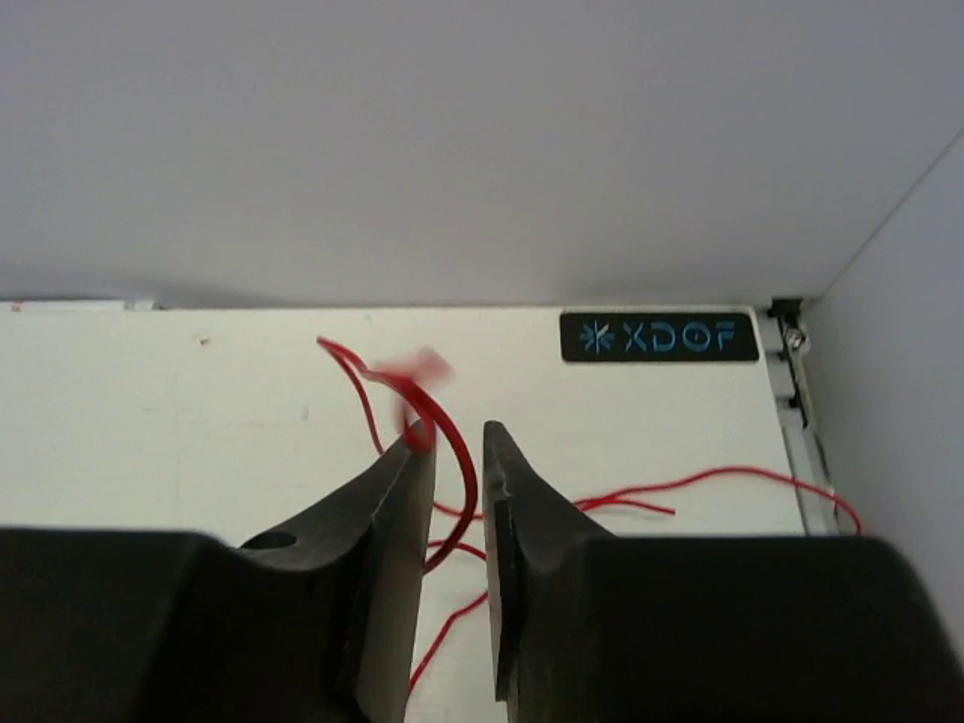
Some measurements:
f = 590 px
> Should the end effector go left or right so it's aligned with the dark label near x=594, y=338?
Right.
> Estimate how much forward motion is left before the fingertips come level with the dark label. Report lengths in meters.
Approx. 0.146 m.
